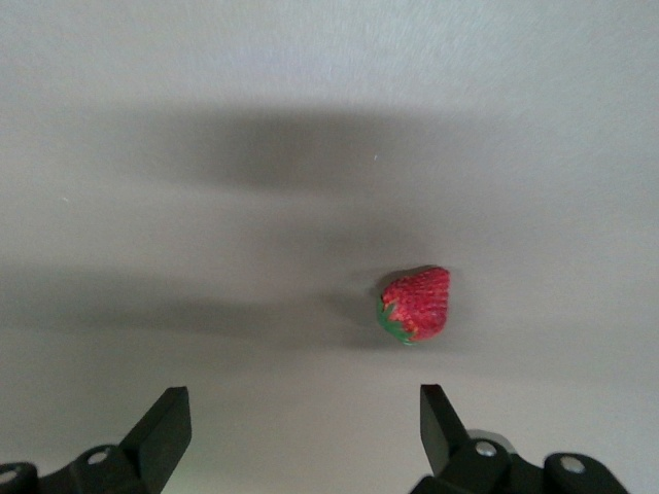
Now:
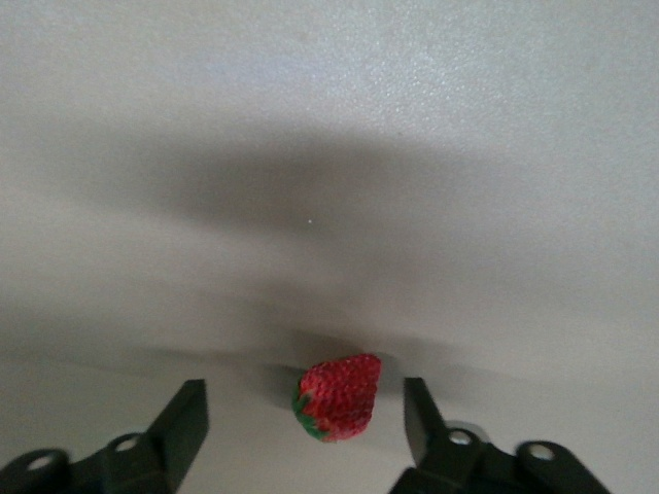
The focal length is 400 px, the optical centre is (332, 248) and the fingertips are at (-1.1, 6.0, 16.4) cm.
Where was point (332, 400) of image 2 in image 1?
[414, 306]
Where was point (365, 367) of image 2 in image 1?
[436, 278]
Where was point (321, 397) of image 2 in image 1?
[404, 304]
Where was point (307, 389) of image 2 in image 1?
[390, 300]
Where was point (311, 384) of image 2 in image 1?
[393, 296]
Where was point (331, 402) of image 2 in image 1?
[413, 308]
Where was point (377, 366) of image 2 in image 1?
[446, 277]
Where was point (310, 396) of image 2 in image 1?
[394, 305]
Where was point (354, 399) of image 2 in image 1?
[432, 304]
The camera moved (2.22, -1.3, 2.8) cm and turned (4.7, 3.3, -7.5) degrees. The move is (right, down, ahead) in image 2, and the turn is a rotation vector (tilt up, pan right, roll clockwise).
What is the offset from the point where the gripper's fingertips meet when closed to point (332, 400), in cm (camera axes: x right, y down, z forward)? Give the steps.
Match in image 1: (414, 306)
Lens distortion: small
With the camera's turn undone = (414, 306) rotated by (-4.7, -3.3, 7.5) degrees = (381, 348)
Disparity in y = 348 - 400 = -52 px
Pixels from centre = 348 - 248 = 100 px
Depth = (focal length · move down - pixels from centre · move ahead) / disparity = (400 · (-1.3) - 100 · 2.8) / (-52) = (-520 - 280) / (-52) = -800 / (-52) = 15.4 cm
Right of the camera = (x - centre x) · depth / focal length = (332 - 332) · 15.4 / 400 = 0.0 cm
Down from the camera = (y - centre y) · depth / focal length = (400 - 248) · 15.4 / 400 = 5.9 cm
Offset = (right, down, depth) - fingertips = (0.0, 5.9, 15.4) - (-1.1, 6.0, 16.4) = (1.1, -0.1, -1.0) cm
Between the fingers? yes
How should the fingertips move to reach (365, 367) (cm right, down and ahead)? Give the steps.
Match in image 1: (436, 278)
Lens distortion: small
With the camera's turn undone = (436, 278) rotated by (-4.7, -3.3, 7.5) degrees = (406, 322)
Disparity in y = 322 - 367 = -45 px
Pixels from centre = 322 - 248 = 74 px
Depth = (focal length · move down - pixels from centre · move ahead) / disparity = (400 · (-1.3) - 74 · 2.8) / (-45) = (-520 - 207.2) / (-45) = -727.2 / (-45) = 16.2 cm
Right of the camera = (x - centre x) · depth / focal length = (365 - 332) · 16.2 / 400 = 1.3 cm
Down from the camera = (y - centre y) · depth / focal length = (367 - 248) · 16.2 / 400 = 4.8 cm
Offset = (right, down, depth) - fingertips = (1.3, 4.8, 16.2) - (-1.1, 6.0, 16.4) = (2.4, -1.2, -0.2) cm
Between the fingers? maybe
